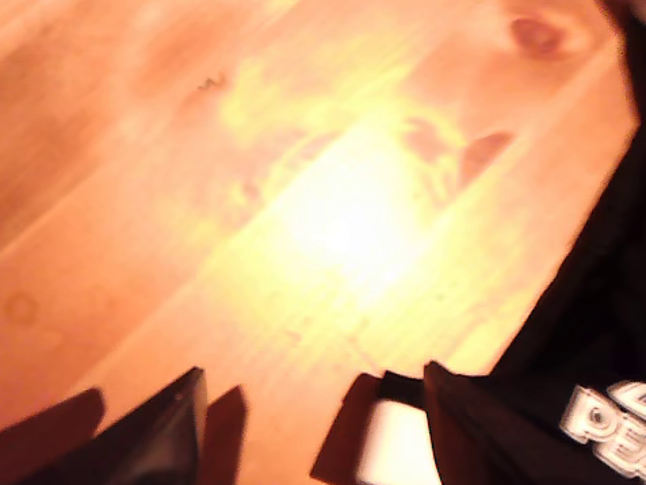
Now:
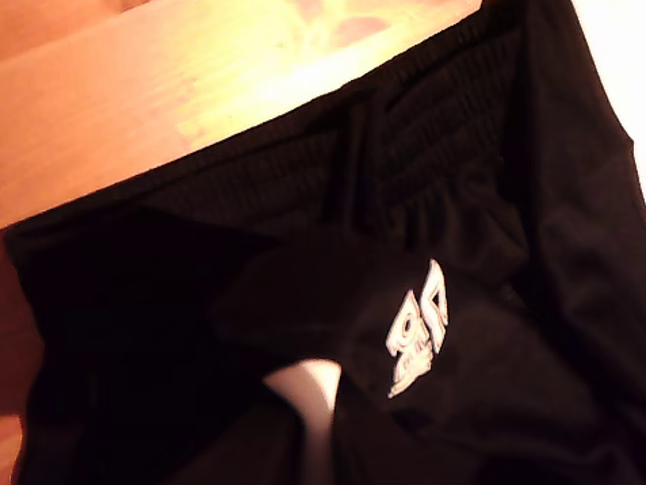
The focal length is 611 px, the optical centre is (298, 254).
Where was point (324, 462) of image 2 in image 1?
on the gripper
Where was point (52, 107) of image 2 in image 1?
[202, 357]
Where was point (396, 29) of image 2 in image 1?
[524, 135]
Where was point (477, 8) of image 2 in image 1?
[595, 83]
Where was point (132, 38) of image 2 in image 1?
[262, 250]
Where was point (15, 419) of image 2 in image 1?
out of view
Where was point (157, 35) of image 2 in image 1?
[287, 237]
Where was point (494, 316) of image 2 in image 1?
out of view
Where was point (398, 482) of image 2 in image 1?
on the gripper
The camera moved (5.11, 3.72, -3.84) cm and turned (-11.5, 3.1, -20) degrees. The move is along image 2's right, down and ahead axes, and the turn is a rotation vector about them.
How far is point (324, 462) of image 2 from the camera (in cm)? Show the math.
In image 1: it moves with the camera, so can't triangulate
Depth by eye ≈ 10.8 cm
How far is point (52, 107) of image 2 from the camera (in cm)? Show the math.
In image 1: (202, 357)
Lens distortion: small
Without the rotation = (202, 357) rotated by (11.5, -3.1, 20) degrees = (161, 191)
Disparity in x = 161 - 52 = 109 px
Pixels from centre = 161 - 298 = -137 px
Depth = (focal length * move right - pixels from centre * move ahead) / disparity = (611 * 5.11 - (-137) * (-3.84)) / 109 = (3122.21 - 526.08) / 109 = 2596.13 / 109 = 23.8 cm
